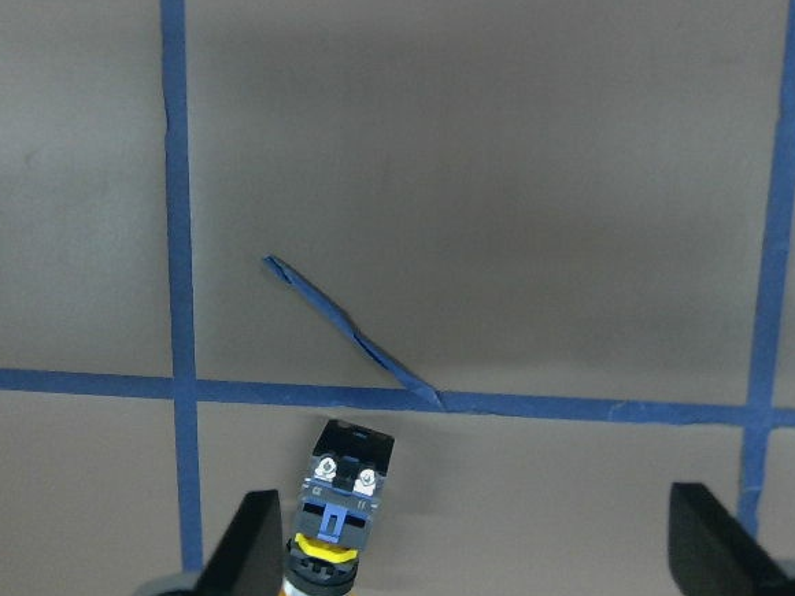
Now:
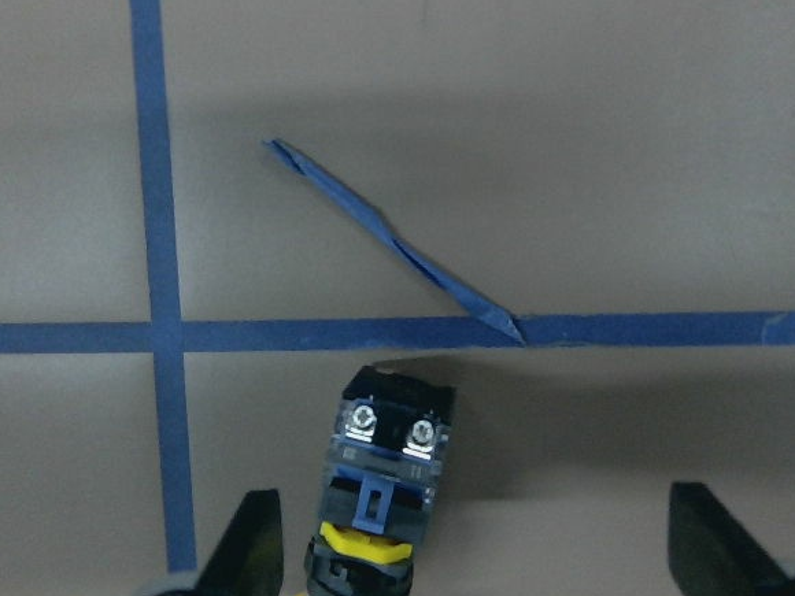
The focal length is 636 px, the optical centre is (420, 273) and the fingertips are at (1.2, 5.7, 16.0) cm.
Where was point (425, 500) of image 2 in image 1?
[367, 521]
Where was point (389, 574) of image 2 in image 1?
[341, 569]
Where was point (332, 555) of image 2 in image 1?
[302, 556]
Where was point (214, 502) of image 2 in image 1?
[217, 508]
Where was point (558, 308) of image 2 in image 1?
[469, 388]
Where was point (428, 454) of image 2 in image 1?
[370, 492]
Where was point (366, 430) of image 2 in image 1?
[329, 474]
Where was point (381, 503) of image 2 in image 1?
[337, 523]
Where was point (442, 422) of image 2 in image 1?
[381, 473]
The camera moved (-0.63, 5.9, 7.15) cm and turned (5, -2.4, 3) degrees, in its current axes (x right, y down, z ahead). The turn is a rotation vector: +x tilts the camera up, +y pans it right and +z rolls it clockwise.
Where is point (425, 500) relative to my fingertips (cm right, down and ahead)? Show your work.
In image 1: (367, 521)
Lens distortion: small
Corrected for the turn = (367, 521) rotated by (-5, 2.4, -3) degrees = (407, 589)
Shift in y = 589 - 500 = 89 px
Pixels from centre = 589 - 273 = 316 px
Depth = (focal length × move down - pixels from centre × move ahead) / shift = (636 × 5.9 - 316 × 7.15) / 89 = (3752.4 - 2259.4) / 89 = 1493 / 89 = 16.8 cm
Right of the camera = (x - centre x) × depth / focal length = (425 - 420) × 16.8 / 636 = 0.1 cm
Down from the camera = (y - centre y) × depth / focal length = (500 - 273) × 16.8 / 636 = 6.0 cm
From the fingertips = (right, down, depth) - fingertips = (0.1, 6.0, 16.8) - (1.2, 5.7, 16.0) = (-1.1, 0.3, 0.8) cm
If I closed now, would that point be between the fingertips? maybe
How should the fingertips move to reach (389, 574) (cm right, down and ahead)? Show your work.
In image 1: (341, 569)
Lens distortion: small
Corrected for the turn = (341, 569) rotated by (-5, 2.4, -3) degrees = (383, 641)
Shift in y = 641 - 574 = 67 px
Pixels from centre = 641 - 273 = 368 px
Depth = (focal length × move down - pixels from centre × move ahead) / shift = (636 × 5.9 - 368 × 7.15) / 67 = (3752.4 - 2631.2) / 67 = 1121.2 / 67 = 16.7 cm
Right of the camera = (x - centre x) × depth / focal length = (389 - 420) × 16.7 / 636 = -0.8 cm
Down from the camera = (y - centre y) × depth / focal length = (574 - 273) × 16.7 / 636 = 7.9 cm
From the fingertips = (right, down, depth) - fingertips = (-0.8, 7.9, 16.7) - (1.2, 5.7, 16.0) = (-2.0, 2.2, 0.7) cm
If I closed now, would that point be between the fingertips? no
